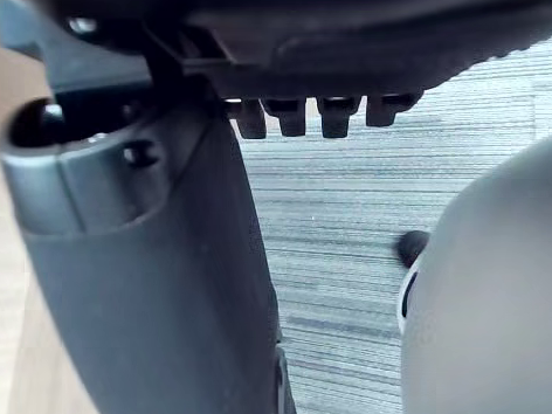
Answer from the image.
Which object lies further away from the lens, point (2,373) or point (397,142)? point (2,373)
Which has more distance from the camera: point (498,283) or the grey carpet at (379,239)? grey carpet at (379,239)
Which sits in front relative to the camera, point (361,269) or point (219,219)? point (219,219)
Find the depth of point (357,87). Measure in m. 0.069
Report the depth value at point (226,331). Measure in m. 0.069
